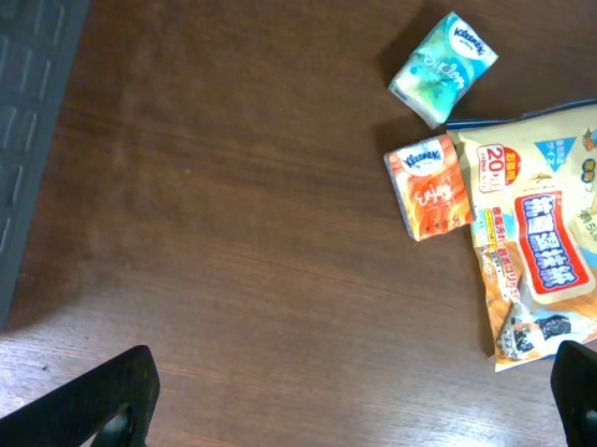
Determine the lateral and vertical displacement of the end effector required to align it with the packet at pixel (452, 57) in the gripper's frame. right: 7.3 cm and up: 5.1 cm
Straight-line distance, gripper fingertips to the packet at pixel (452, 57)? approx. 28.5 cm
